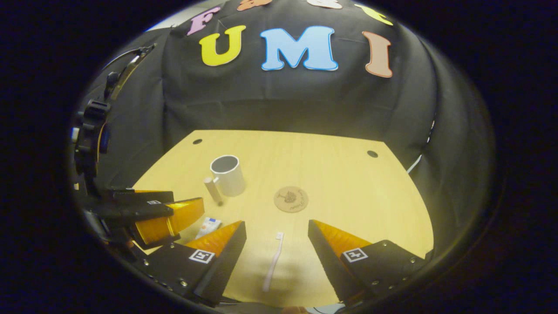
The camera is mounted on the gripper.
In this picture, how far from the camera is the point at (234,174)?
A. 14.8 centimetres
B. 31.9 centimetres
B. 31.9 centimetres

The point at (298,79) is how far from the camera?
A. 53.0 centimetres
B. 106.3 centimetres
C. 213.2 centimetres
A. 53.0 centimetres

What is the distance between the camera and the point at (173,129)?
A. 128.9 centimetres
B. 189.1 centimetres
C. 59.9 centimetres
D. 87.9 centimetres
D. 87.9 centimetres

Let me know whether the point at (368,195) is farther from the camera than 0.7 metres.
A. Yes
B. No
B. No

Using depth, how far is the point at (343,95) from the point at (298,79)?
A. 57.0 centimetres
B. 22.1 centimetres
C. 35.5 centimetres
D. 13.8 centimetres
B. 22.1 centimetres

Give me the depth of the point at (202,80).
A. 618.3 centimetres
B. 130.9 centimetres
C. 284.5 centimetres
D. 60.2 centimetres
D. 60.2 centimetres

